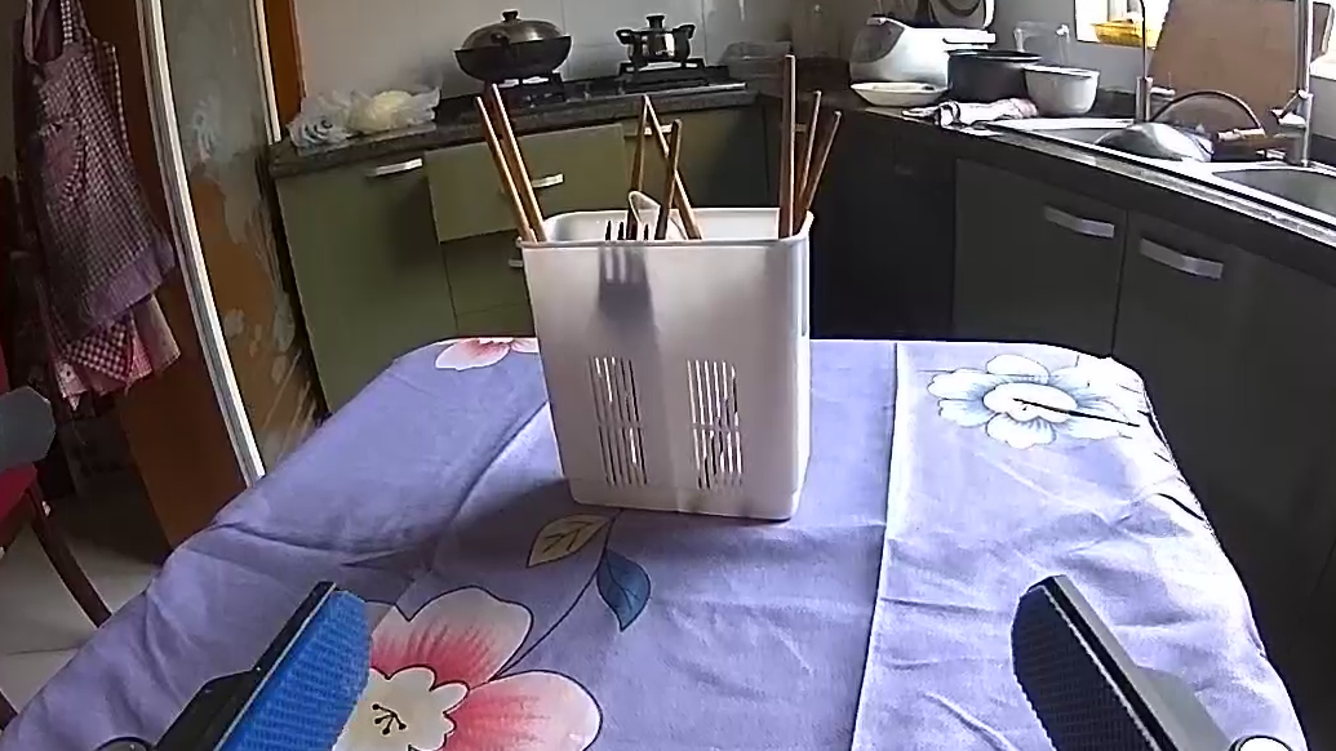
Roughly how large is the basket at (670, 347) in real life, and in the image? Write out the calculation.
Physical span ~ 13.9 cm
Opposite edges: (544, 366), (808, 363)
Span in pixels = sqrt((808 - 544)**2 + (366 - 363)**2) = 264 px
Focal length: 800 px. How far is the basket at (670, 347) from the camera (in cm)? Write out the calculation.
Depth = focal length * physical span / span in pixels = 800 * 13.9 / 264 = 42.1 cm
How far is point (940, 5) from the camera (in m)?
1.770
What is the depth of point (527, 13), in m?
2.255
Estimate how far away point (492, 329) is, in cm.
207.1
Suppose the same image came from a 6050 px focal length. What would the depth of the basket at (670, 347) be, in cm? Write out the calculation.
Depth = focal length * physical span / span in pixels = 6050 * 13.9 / 264 = 318.5 cm
